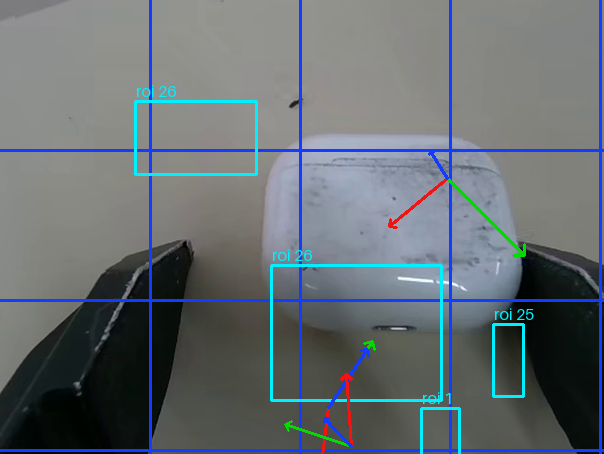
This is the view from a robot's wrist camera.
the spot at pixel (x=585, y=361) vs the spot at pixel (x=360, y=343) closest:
the spot at pixel (x=585, y=361)
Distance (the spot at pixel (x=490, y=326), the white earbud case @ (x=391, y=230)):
3.4 centimetres
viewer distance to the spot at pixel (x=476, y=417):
8.8 centimetres
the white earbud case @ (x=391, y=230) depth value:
8.3 centimetres
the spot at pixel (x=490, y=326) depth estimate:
9.5 centimetres
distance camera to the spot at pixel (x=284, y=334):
9.5 centimetres
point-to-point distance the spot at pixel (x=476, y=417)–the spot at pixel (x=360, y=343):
2.7 centimetres
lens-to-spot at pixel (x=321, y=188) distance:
8.7 centimetres
